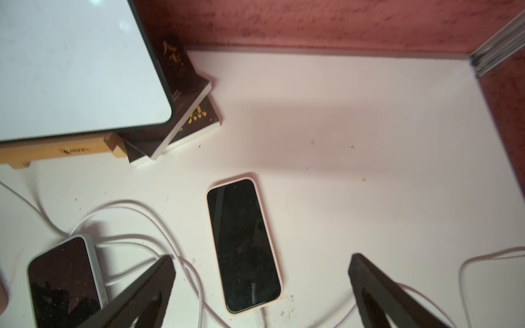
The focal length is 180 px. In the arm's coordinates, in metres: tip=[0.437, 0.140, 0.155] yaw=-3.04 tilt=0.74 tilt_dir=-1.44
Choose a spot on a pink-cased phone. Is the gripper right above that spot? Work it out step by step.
Pink-cased phone: at (244, 245)
Spot straight below the gripper: (262, 236)
Error right in the image ≈ -0.025 m
Error up in the image ≈ -0.011 m
Image right, in the arm's axes = (cos(yaw), sin(yaw)) = (cos(-3.04), sin(-3.04)) = (-0.995, -0.101)
Image up, in the arm's axes = (-sin(yaw), cos(yaw)) = (0.101, -0.995)
Move = error right * image right + error up * image up = -0.025 * (-0.995, -0.101) + (-0.011) * (0.101, -0.995) = (0.024, 0.013) m
Target = tip + move = (0.437, 0.140) + (0.024, 0.013) = (0.461, 0.153) m
Length of the move = sqrt(0.024^2 + 0.013^2) = 0.027 m
Lined up (within 0.02 m)? 0.027 >= 0.02, so no
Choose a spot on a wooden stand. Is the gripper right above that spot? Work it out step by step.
Wooden stand: at (56, 150)
Spot straight below the gripper: (262, 236)
Error right in the image ≈ -0.270 m
Error up in the image ≈ 0.098 m
Image right, in the arm's axes = (cos(yaw), sin(yaw)) = (cos(-3.04), sin(-3.04)) = (-0.995, -0.101)
Image up, in the arm's axes = (-sin(yaw), cos(yaw)) = (0.101, -0.995)
Move = error right * image right + error up * image up = -0.270 * (-0.995, -0.101) + 0.098 * (0.101, -0.995) = (0.279, -0.070) m
Target = tip + move = (0.437, 0.140) + (0.279, -0.070) = (0.716, 0.070) m
Length of the move = sqrt(0.279^2 + (-0.070)^2) = 0.288 m
Lined up (within 0.02 m)? 0.288 >= 0.02, so no
